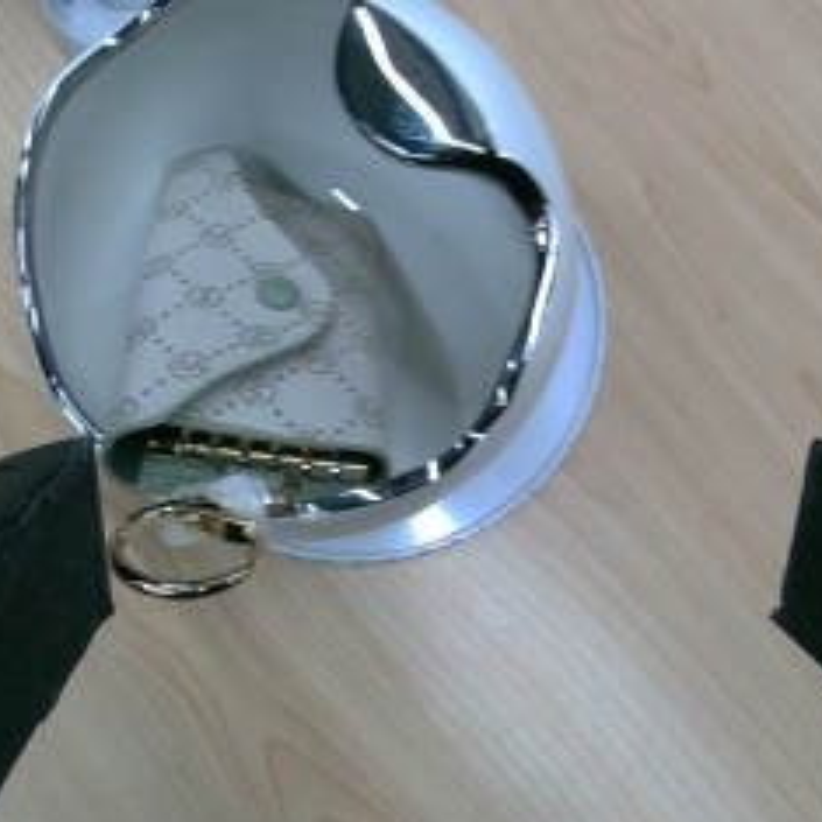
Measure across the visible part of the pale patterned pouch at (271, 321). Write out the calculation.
True size ~ 6.3 cm
Endpoints: (131, 321), (379, 321)
Size in pixels = 379 - 131 = 248 px
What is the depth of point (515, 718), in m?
0.24
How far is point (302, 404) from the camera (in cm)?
17.2
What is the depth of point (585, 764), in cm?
23.6
